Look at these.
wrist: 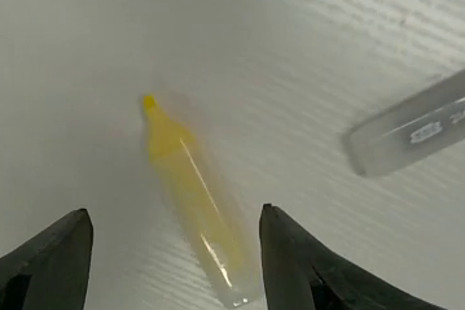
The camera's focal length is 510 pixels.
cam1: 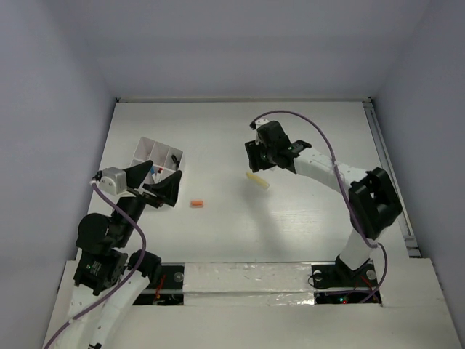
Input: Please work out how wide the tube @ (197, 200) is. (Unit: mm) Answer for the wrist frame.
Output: 26
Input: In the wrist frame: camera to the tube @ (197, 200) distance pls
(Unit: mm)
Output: 230
